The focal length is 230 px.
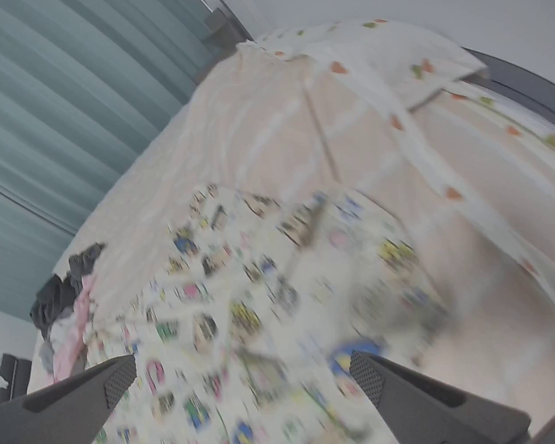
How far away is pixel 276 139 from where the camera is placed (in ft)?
0.955

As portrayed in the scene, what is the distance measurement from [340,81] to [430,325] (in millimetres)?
276

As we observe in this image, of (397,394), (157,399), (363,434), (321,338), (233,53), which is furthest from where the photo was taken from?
(233,53)

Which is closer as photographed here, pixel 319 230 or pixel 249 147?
pixel 319 230

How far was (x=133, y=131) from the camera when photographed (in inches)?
46.74

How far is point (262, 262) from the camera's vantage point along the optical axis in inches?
9.57

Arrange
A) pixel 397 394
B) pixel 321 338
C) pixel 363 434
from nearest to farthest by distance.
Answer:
pixel 397 394, pixel 363 434, pixel 321 338

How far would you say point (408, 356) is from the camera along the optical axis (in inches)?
5.59

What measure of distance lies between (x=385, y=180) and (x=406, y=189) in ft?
0.076

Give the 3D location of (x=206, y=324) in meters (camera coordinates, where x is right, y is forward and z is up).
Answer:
(-0.090, 0.269, -0.133)

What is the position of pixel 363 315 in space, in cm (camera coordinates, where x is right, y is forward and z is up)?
(7.3, 17.7, -7.5)

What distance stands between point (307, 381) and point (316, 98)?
1.009ft

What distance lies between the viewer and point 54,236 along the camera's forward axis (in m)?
1.234

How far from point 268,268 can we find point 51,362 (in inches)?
25.26

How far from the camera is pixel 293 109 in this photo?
283mm

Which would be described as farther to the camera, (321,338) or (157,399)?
(157,399)

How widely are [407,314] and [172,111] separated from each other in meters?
1.513

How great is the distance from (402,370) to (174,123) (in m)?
1.114

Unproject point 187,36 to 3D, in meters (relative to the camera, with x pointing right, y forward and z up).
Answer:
(-0.482, 1.093, 1.131)

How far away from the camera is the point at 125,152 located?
1.229 metres

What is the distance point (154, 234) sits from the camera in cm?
48.3

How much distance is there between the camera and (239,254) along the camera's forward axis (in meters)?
0.274
